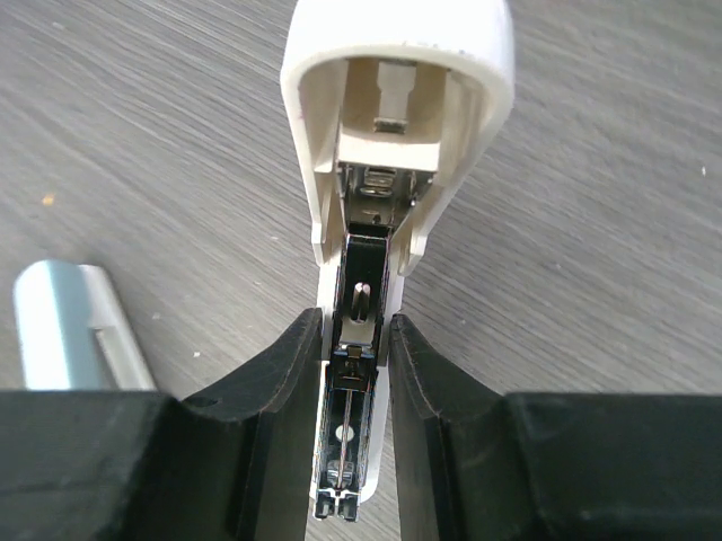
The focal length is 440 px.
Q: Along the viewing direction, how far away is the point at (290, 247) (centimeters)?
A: roughly 23.2 centimeters
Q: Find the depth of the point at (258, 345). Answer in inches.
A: roughly 9.1 inches
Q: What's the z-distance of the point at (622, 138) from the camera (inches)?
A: roughly 7.6 inches
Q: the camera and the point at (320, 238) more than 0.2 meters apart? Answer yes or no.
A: no
